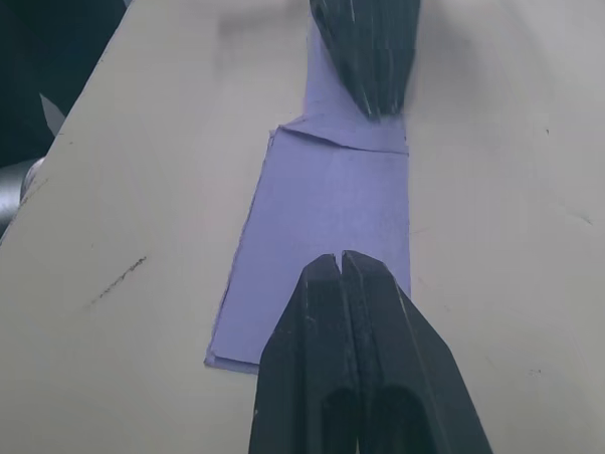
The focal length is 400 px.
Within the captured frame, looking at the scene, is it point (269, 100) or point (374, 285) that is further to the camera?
point (269, 100)

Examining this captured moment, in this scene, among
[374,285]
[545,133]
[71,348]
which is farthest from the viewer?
[545,133]

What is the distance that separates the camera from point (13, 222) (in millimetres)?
117

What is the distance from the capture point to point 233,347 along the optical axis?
94 mm

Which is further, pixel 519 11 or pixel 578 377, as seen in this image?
pixel 519 11

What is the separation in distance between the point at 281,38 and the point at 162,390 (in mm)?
133

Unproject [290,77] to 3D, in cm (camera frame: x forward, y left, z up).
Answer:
(14.3, 0.4, 5.5)

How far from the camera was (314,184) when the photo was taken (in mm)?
118

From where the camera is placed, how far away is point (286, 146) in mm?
125

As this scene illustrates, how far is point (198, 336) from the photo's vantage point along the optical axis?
9.6 cm

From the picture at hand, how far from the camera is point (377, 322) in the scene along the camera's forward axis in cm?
6.5

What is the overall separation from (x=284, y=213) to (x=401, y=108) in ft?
0.19

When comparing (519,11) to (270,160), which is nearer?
(270,160)

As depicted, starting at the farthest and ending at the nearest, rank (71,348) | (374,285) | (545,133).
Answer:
(545,133)
(71,348)
(374,285)

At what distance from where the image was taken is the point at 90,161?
4.99 inches

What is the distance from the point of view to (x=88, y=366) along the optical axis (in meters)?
0.10

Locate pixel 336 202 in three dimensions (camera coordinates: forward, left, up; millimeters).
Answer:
(115, -10, 7)

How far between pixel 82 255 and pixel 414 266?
0.09m

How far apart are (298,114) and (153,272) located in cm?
6.9

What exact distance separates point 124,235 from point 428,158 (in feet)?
0.32

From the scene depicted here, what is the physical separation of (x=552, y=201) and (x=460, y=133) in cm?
3.6

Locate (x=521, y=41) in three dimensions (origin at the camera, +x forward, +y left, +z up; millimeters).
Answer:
(156, -89, 75)

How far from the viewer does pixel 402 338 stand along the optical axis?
6.3 centimetres
